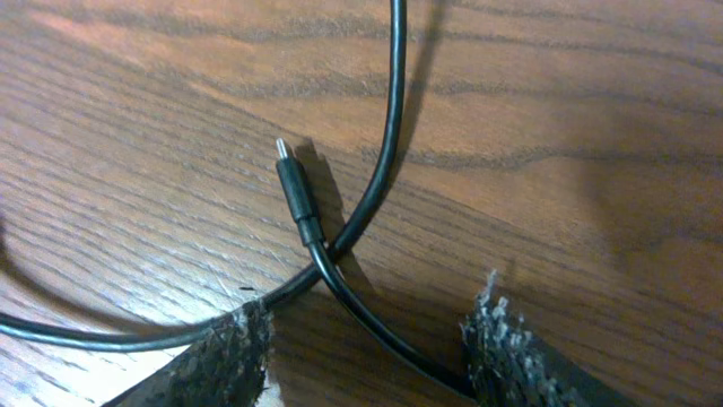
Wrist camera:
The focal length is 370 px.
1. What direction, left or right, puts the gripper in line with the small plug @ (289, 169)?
left
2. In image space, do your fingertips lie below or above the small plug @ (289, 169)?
below
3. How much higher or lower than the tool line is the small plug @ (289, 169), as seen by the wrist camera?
up 0.035 m
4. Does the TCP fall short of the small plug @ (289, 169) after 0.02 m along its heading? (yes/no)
yes
